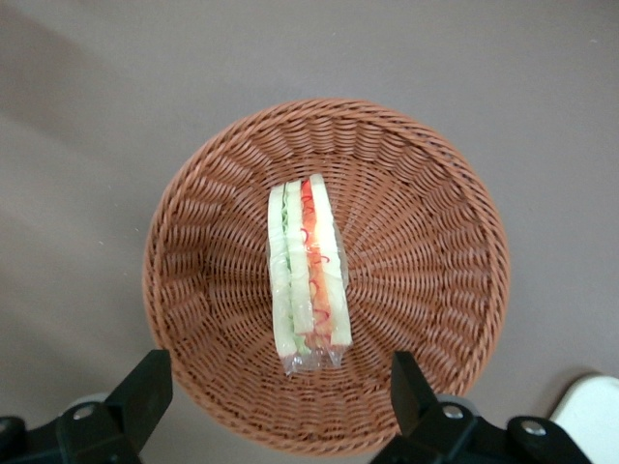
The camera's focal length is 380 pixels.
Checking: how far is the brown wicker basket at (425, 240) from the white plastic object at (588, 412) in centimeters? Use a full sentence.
As the crow flies, the brown wicker basket at (425, 240) to the white plastic object at (588, 412) is 24.4 cm.
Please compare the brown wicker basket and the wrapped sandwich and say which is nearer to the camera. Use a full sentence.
In the depth comparison of the brown wicker basket and the wrapped sandwich, the closer one is the wrapped sandwich.
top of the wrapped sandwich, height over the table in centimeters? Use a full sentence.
Measured up from the table, the highest point of the wrapped sandwich is at 12.2 cm.
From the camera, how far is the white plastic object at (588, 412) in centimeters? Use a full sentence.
The distance from the camera to the white plastic object at (588, 412) is 36.9 cm.
